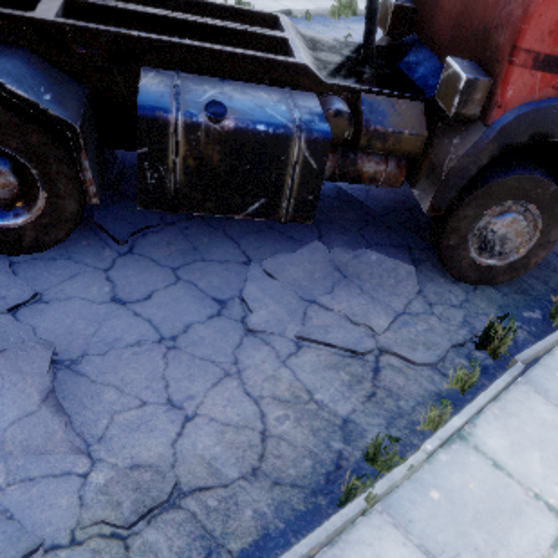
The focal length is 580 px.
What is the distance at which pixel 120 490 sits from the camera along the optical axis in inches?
135

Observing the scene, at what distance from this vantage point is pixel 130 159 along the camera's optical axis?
676cm

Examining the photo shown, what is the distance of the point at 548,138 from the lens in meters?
4.68

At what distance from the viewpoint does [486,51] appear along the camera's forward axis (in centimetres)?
472

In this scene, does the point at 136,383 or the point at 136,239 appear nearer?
the point at 136,383

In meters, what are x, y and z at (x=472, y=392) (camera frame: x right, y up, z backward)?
(1.61, -0.95, -4.56)

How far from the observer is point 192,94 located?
4514mm

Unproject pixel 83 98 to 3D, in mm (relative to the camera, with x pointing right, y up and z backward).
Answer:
(-1450, 1335, -4770)

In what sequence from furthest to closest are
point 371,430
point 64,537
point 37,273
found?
1. point 37,273
2. point 371,430
3. point 64,537

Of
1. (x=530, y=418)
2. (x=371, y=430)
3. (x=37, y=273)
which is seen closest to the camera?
(x=371, y=430)

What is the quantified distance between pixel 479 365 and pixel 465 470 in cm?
120

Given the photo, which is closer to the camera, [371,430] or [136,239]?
[371,430]

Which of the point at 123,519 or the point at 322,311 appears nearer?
the point at 123,519

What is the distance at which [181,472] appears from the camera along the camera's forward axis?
361 centimetres

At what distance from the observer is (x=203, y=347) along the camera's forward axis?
4542mm

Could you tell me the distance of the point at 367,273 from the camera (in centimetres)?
568

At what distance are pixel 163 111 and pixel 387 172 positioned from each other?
6.73 feet

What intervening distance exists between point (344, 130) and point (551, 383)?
9.30 ft

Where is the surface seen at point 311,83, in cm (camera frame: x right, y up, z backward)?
(30, 161, -507)

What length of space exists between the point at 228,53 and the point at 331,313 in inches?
89.0

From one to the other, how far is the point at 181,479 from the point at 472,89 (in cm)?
363

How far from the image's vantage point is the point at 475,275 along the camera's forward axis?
567cm

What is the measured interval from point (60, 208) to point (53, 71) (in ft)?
3.31
